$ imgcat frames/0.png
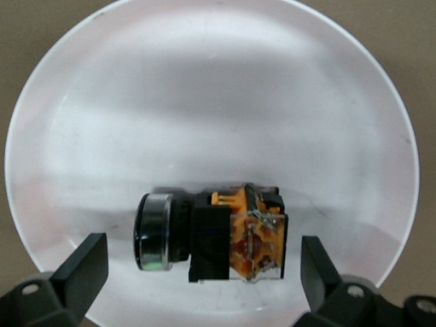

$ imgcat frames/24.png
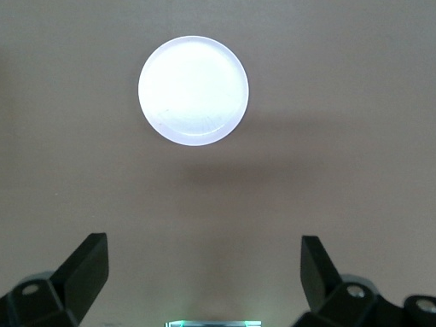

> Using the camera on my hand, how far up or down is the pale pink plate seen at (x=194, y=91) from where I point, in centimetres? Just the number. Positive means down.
-6.8
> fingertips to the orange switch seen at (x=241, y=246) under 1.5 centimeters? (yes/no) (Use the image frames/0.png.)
No.
